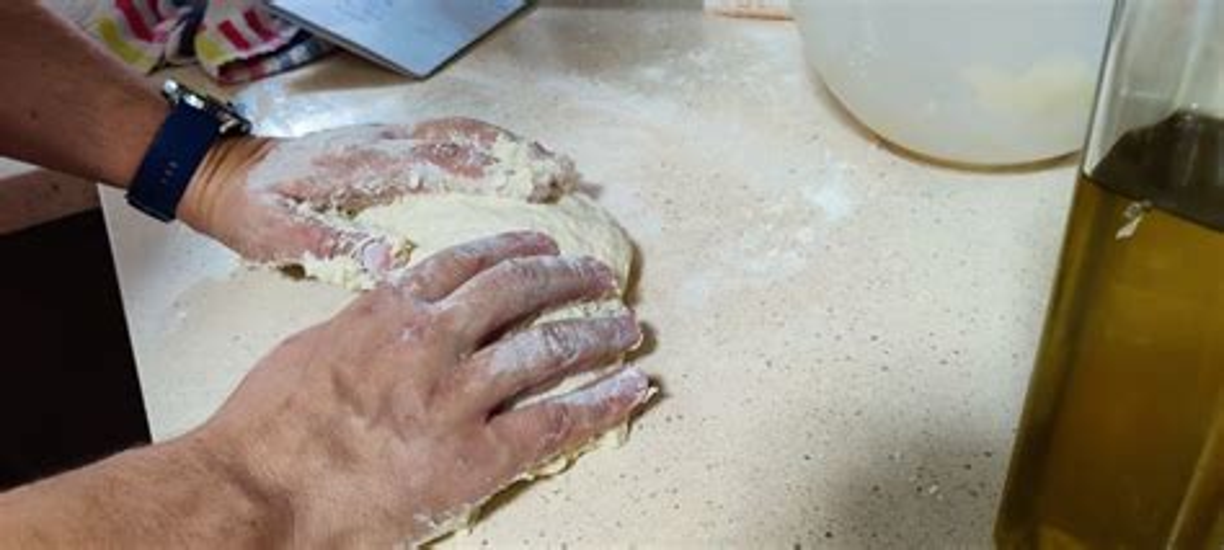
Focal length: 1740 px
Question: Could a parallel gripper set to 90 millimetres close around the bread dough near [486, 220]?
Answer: nope

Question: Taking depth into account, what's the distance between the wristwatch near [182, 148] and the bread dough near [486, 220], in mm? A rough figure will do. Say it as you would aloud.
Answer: one hundred seventy-eight millimetres

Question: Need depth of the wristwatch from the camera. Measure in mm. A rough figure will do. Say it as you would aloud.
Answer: eight hundred eighty-four millimetres

